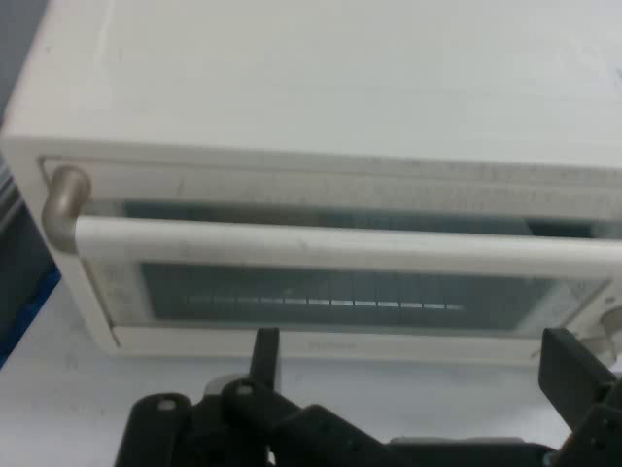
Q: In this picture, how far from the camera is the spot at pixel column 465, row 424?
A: ~0.568 m
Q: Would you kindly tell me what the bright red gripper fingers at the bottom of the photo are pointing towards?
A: The gripper fingers at the bottom of the photo are actually black, not red, and they point towards the white appliance.
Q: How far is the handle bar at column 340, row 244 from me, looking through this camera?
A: ~0.319 m
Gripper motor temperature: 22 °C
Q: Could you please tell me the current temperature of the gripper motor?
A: 22 °C
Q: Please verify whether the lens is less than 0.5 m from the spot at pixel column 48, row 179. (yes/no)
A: yes
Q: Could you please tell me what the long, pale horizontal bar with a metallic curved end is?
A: It is the handle on the door of a white appliance that looks like a toaster oven.
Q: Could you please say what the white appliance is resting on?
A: A pale, flat surface
